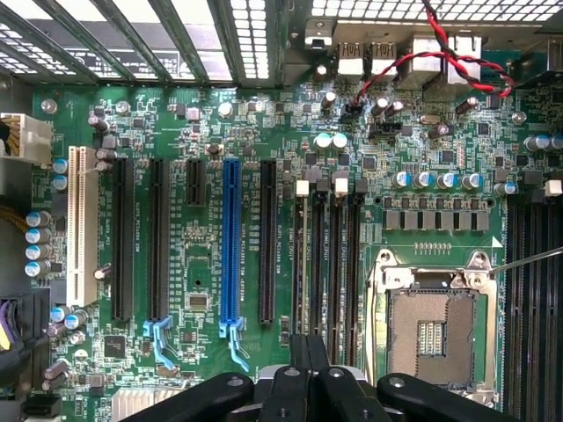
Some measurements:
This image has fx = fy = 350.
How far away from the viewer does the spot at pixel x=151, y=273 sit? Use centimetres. 18.9
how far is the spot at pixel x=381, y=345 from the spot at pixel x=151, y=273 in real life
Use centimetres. 13.7
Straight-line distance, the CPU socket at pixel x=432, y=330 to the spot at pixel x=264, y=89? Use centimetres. 17.1
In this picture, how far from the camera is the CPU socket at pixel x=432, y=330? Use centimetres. 20.0
